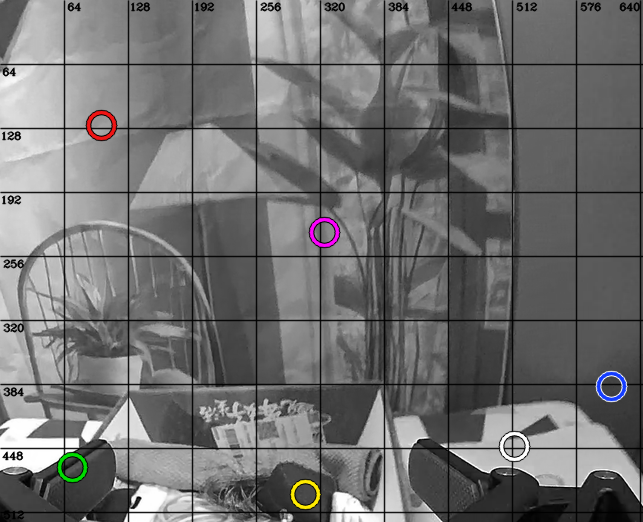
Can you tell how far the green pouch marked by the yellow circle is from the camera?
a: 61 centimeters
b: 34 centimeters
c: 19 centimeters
b
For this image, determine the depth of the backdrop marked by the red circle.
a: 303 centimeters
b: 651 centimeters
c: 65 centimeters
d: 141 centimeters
c
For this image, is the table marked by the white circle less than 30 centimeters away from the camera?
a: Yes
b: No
b
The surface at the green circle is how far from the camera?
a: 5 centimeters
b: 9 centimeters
b
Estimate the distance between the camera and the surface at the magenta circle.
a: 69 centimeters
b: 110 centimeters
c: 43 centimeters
a
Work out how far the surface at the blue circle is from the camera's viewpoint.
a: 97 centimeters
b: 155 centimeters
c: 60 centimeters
c
